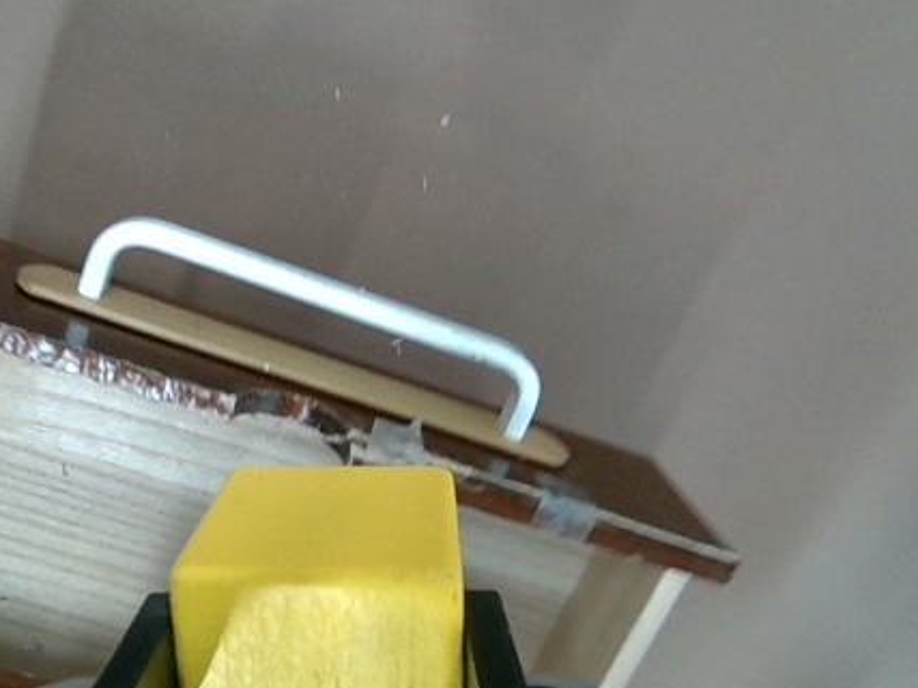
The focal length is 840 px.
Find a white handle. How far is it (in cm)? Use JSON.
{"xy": [308, 299], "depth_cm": 28.5}
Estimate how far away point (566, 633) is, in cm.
35.6
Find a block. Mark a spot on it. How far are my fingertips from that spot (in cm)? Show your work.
Where the fingertips would meet: pixel (322, 630), depth: about 16.4 cm
Block: pixel (314, 646), depth: about 13.8 cm
Ahead = object depth - fingertip depth = 13.8 - 16.4 = -2.6 cm
Right of the fingertips: about 0.0 cm
Down from the fingertips: about -0.7 cm
Straight-line distance = sqrt(ahead^2 + right^2 + down^2) = sqrt((-2.6)^2 + 0.0^2 + (-0.7)^2) = 2.7 cm
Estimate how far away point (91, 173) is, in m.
0.411
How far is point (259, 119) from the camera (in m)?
0.407
